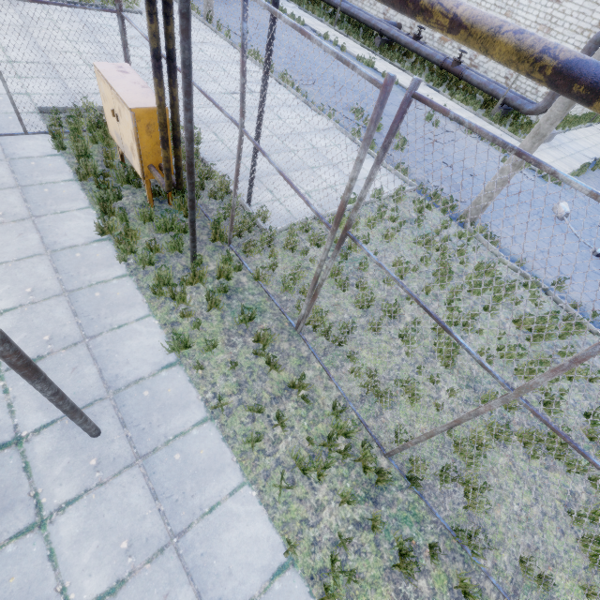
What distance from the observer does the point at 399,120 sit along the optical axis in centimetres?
268

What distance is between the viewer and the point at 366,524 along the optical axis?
157 inches

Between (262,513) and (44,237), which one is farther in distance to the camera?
(44,237)

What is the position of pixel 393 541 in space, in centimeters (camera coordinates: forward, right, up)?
(396, 123, -318)

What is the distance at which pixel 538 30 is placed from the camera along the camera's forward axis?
63.4 feet

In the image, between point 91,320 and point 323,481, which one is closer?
point 323,481

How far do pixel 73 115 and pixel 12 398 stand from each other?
267 inches

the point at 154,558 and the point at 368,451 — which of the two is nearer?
the point at 154,558

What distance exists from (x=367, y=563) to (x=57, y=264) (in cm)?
651

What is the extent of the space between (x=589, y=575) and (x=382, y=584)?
3.24 metres

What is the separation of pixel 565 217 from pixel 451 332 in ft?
41.0

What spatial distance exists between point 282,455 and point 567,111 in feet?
32.2

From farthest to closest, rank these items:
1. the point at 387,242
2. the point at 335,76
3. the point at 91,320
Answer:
the point at 335,76, the point at 387,242, the point at 91,320

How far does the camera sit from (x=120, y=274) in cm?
537

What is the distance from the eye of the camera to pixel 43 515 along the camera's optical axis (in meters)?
3.30

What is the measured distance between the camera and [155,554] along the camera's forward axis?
3.33 meters

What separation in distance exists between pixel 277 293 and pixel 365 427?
2880 millimetres

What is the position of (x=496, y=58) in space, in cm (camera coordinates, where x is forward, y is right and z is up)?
(134, 88, 108)

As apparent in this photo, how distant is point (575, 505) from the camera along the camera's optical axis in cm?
487

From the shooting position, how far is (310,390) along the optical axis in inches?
194

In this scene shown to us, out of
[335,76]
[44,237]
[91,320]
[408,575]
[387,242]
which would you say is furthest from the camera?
[335,76]

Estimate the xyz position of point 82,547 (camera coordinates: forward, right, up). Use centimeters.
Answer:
(322, -233, -266)

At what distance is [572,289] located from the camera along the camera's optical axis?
29.0 feet
